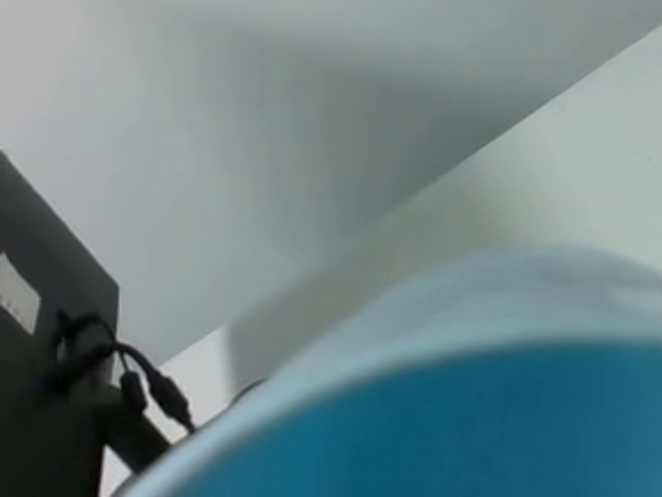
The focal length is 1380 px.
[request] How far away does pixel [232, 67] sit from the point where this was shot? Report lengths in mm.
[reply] Depth: 1010 millimeters.
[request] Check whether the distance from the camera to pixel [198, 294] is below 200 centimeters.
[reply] Yes
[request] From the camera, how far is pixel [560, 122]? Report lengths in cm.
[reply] Looks like 91.2 centimeters.
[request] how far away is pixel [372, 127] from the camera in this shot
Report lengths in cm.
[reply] Approximately 104.5 centimeters.
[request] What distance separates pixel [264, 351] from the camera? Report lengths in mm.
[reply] 928 millimeters, roughly.
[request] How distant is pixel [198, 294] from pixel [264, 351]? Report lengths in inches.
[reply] 6.9 inches
